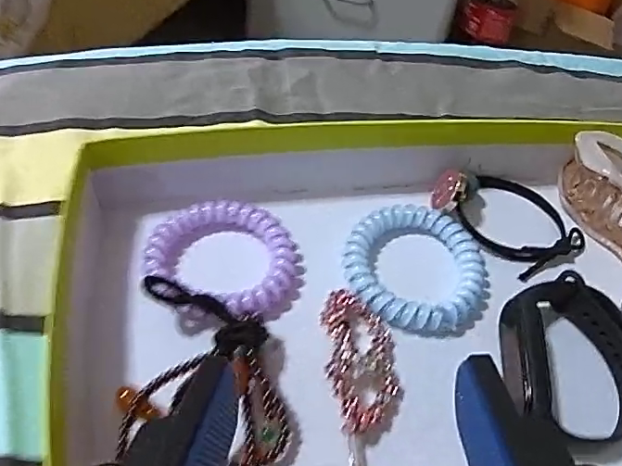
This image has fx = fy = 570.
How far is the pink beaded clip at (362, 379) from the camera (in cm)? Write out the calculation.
True size ≈ 2.2 cm
Endpoints: (330, 385), (396, 374)
Apparent size = √((396 - 330)² + (385 - 374)²) = 67 px
Distance from the camera = focal length · true size / apparent size = 570 · 2.2 / 67 = 18.7 cm
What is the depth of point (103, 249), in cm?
19.3
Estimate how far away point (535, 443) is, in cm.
8.6
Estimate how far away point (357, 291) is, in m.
0.197
